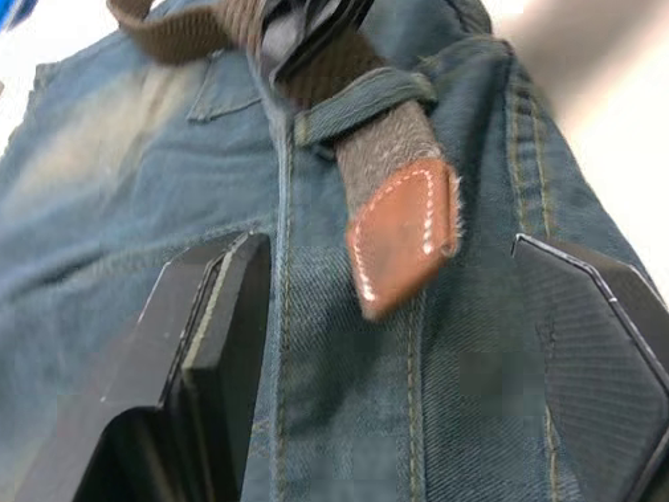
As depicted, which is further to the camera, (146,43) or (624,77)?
(146,43)

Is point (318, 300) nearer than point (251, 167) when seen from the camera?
Yes

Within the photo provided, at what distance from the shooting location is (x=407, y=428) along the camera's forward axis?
14.2 centimetres

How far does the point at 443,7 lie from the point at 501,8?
38 millimetres

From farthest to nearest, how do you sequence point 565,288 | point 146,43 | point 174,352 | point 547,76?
point 146,43
point 547,76
point 565,288
point 174,352

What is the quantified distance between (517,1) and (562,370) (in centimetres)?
21.4

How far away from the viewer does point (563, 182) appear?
0.537ft

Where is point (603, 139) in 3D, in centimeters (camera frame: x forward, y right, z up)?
(17.8, 9.4, 3.9)

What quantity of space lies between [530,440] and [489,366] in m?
0.022

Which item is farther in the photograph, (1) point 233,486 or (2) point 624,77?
(2) point 624,77

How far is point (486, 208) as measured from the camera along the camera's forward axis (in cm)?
17.1

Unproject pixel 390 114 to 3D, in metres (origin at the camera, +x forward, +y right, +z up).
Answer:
(0.173, 0.019, 0.045)

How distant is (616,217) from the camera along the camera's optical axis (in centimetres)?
16.1

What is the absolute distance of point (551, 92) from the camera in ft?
0.658

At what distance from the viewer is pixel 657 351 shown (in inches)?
2.49

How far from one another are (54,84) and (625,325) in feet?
1.478

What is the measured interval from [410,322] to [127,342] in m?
0.101

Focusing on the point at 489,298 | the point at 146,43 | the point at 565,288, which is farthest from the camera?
the point at 146,43

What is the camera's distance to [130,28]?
0.299m

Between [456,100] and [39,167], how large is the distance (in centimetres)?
28.1

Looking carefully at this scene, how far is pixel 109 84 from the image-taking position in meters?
0.344

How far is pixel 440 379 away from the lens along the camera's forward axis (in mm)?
145

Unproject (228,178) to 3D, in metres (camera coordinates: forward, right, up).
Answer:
(0.231, -0.046, 0.032)
